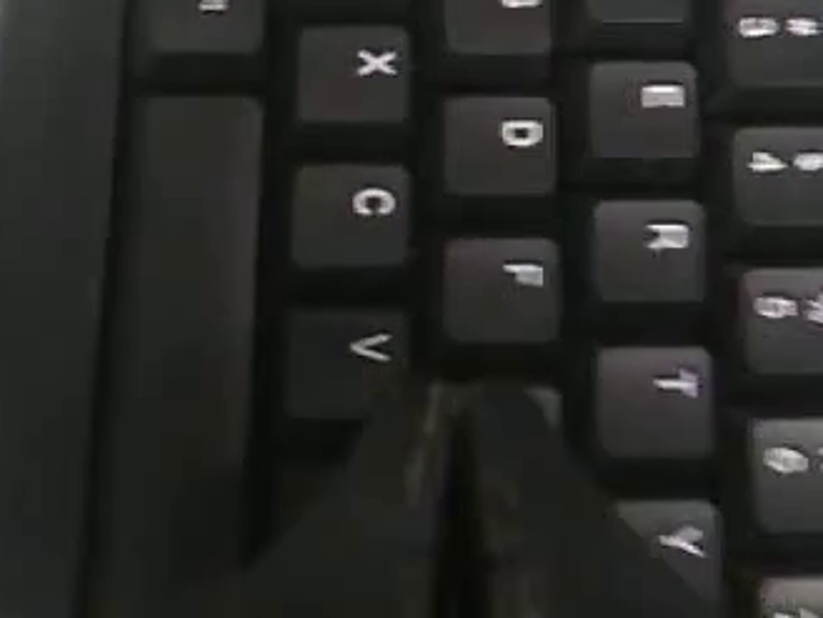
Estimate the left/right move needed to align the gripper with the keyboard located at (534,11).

Right 1.2 cm.

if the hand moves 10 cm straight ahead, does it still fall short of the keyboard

No.

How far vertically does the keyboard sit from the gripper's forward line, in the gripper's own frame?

Up 3.8 cm.

